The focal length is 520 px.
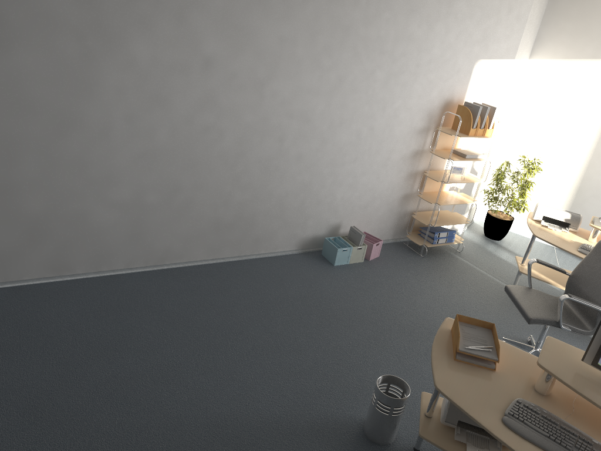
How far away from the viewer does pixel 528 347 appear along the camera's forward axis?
14.0ft

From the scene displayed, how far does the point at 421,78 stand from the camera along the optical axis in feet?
16.9

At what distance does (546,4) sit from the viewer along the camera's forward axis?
605 centimetres

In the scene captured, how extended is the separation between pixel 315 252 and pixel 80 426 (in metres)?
2.96

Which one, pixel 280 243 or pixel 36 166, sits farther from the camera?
pixel 280 243

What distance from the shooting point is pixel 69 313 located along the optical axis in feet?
12.5

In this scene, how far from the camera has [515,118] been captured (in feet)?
21.7

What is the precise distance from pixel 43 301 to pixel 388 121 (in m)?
3.48

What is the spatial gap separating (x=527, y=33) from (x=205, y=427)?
529 centimetres

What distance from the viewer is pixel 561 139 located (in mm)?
6374

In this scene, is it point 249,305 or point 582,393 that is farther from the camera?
point 249,305

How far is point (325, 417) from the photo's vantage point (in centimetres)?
332

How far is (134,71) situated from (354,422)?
9.45 feet

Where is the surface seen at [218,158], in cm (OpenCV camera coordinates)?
(-70, -57, 444)

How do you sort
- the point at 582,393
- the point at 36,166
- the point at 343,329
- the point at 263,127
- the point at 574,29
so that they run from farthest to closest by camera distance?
1. the point at 574,29
2. the point at 263,127
3. the point at 343,329
4. the point at 36,166
5. the point at 582,393

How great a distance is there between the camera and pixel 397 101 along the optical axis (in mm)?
5140

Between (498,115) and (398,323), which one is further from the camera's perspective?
(498,115)

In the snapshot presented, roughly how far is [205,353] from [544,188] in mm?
4983

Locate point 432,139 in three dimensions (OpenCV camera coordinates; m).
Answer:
(1.43, -0.93, 5.61)

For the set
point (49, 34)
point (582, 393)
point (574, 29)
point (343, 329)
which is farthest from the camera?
point (574, 29)

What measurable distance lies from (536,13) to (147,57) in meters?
4.39

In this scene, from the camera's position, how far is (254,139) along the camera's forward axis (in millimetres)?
4530

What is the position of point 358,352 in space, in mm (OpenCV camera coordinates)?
(444, 971, 3997)
